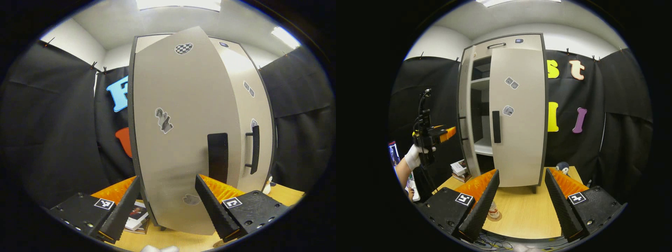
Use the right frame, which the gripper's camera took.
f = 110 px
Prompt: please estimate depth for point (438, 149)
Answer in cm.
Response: 96.4 cm

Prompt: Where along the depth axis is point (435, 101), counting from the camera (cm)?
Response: 93.0 cm

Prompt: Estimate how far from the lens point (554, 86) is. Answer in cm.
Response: 88.4 cm

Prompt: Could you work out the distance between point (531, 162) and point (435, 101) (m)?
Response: 1.133 m

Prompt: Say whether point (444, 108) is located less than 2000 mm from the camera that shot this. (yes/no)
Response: yes

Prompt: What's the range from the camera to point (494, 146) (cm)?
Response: 50.0 cm

